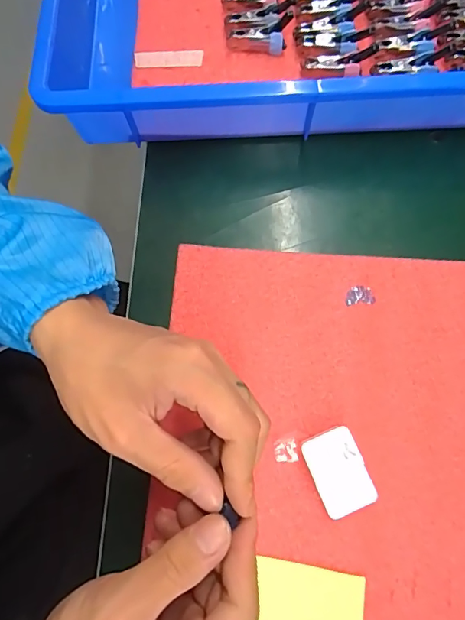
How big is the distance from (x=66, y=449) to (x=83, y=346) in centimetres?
22.6

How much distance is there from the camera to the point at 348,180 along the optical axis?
1.251ft

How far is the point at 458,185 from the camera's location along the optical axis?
37.6 centimetres

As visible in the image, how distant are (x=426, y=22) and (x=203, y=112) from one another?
0.770ft

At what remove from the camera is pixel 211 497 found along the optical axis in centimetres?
23.5

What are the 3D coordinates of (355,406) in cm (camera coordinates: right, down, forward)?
(8.9, 6.6, 33.1)

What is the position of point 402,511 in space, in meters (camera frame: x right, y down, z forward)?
(0.115, 0.132, 0.317)

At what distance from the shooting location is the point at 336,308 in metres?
0.346

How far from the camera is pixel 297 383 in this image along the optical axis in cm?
33.7

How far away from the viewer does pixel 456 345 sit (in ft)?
1.102

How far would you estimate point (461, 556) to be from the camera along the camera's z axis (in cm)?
31.0

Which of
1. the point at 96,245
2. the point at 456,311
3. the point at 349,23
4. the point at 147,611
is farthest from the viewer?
the point at 349,23

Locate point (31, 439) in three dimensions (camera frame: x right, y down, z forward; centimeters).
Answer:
(-17.7, 11.0, 40.5)

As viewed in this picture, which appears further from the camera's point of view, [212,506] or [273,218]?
[273,218]

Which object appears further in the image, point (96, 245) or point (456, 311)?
point (456, 311)

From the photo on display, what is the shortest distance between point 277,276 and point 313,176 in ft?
0.339

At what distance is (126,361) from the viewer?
22.4 centimetres

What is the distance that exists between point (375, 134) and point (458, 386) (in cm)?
22.3

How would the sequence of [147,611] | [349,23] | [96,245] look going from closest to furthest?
[147,611]
[96,245]
[349,23]

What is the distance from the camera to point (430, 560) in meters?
0.311

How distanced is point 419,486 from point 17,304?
0.287 m

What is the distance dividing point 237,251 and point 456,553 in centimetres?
25.6

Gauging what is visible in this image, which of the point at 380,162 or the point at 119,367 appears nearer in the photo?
the point at 119,367
